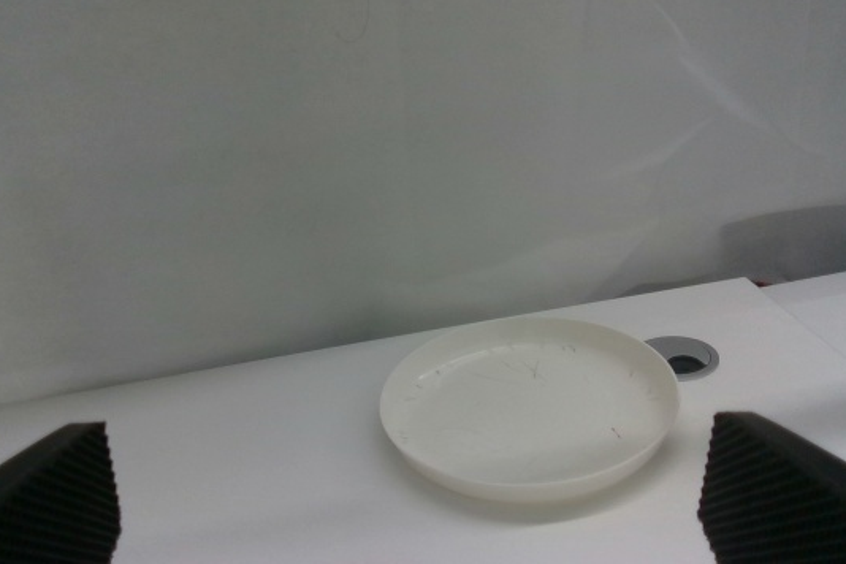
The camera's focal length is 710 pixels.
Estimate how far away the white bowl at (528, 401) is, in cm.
42.1
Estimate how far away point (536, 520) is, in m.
0.371
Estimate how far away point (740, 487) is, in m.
0.108
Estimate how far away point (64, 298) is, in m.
0.562
